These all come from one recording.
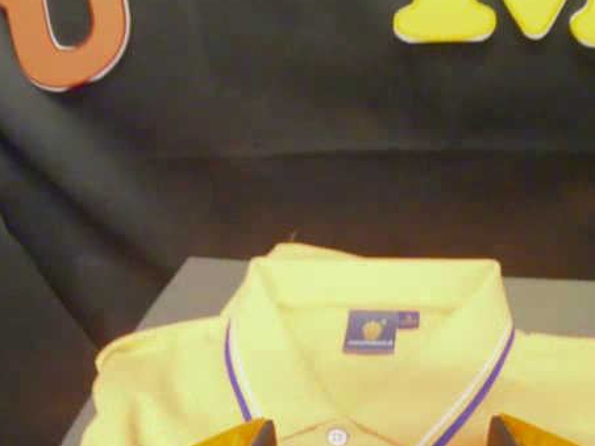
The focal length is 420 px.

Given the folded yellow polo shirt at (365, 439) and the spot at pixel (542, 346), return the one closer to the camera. folded yellow polo shirt at (365, 439)
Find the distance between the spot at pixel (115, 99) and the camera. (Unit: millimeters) 582
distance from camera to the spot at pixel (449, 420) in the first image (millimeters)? 156
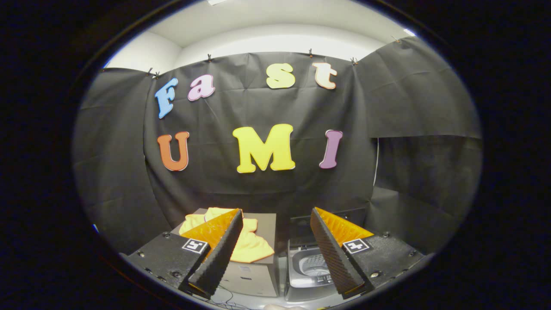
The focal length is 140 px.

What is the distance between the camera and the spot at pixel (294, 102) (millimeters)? 791
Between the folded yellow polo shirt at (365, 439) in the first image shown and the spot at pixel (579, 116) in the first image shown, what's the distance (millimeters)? 519
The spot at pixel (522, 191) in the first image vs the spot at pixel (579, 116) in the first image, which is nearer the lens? spot at pixel (579, 116) in the first image
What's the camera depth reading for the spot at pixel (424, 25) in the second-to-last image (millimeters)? 420
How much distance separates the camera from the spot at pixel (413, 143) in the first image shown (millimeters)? 532
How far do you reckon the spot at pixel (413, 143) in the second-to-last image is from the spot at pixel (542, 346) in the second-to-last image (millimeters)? 393
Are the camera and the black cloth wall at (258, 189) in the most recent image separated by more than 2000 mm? Nope.
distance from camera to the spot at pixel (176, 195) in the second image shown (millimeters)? 805
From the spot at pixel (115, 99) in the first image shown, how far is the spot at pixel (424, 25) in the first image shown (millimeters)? 450
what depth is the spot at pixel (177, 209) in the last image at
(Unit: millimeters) 817
